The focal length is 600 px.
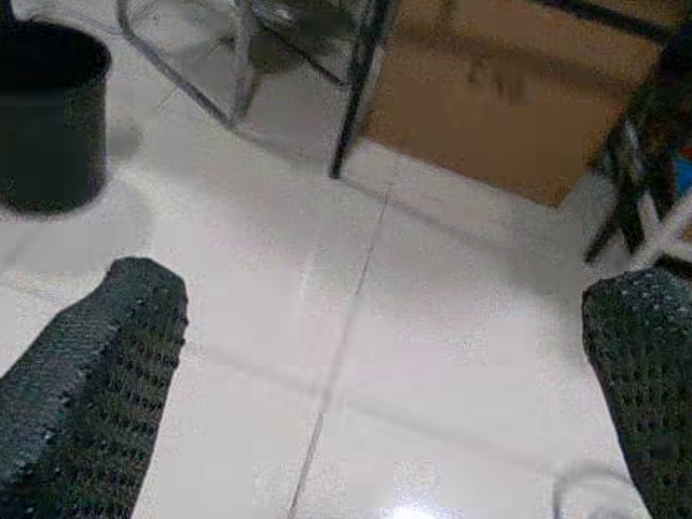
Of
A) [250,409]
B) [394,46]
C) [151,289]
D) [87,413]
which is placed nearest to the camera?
[87,413]

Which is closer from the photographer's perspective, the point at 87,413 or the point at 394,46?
the point at 87,413

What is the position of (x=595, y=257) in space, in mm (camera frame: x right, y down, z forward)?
(521, -5, 1250)

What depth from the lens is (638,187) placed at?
1142mm

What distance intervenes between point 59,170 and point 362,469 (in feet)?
2.173

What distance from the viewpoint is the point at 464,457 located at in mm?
902

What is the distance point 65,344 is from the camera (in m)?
0.068

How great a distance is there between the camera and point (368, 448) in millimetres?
879

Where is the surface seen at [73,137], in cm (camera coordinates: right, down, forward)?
(-42.7, -19.1, 93.0)

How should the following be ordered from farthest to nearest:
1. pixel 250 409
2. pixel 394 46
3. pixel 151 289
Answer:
1. pixel 394 46
2. pixel 250 409
3. pixel 151 289

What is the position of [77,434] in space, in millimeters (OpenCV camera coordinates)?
(-28, 18, 63)

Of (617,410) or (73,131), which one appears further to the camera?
(73,131)

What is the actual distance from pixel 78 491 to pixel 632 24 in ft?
3.546

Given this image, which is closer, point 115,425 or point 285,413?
point 115,425

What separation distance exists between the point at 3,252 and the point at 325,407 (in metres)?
0.576

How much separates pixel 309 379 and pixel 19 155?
22.06 inches

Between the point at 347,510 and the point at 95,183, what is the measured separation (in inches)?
27.10

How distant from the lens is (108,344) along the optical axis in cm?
7.1

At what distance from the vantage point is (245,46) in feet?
3.811

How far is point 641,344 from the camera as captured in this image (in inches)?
3.32

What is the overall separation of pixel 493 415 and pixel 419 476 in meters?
0.169

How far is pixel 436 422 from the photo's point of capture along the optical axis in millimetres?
930

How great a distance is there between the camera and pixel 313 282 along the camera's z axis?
3.474ft
